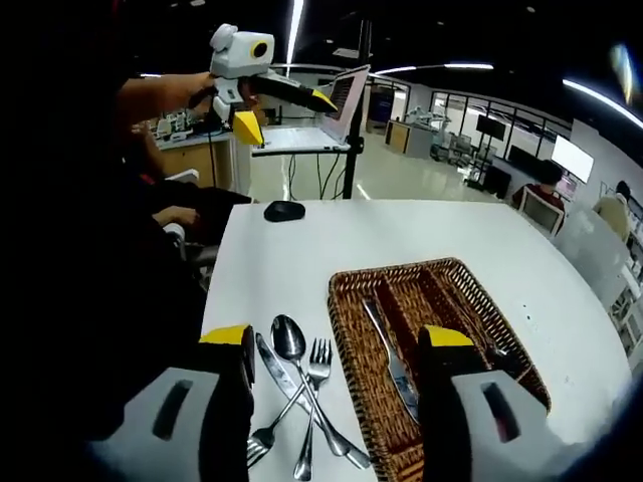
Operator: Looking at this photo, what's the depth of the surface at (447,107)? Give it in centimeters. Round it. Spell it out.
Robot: five hundred three centimetres
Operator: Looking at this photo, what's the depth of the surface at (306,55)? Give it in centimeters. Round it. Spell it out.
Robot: four hundred eighty-six centimetres
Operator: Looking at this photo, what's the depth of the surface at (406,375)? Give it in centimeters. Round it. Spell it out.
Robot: twenty-two centimetres
